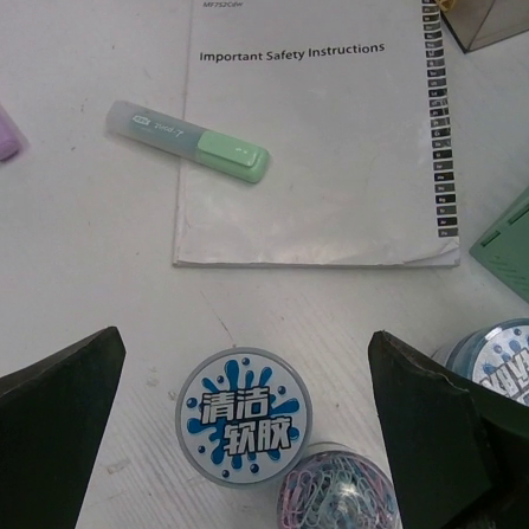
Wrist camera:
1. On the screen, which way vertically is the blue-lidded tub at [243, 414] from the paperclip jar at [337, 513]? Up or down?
up
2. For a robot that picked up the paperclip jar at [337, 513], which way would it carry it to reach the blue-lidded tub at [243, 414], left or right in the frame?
left
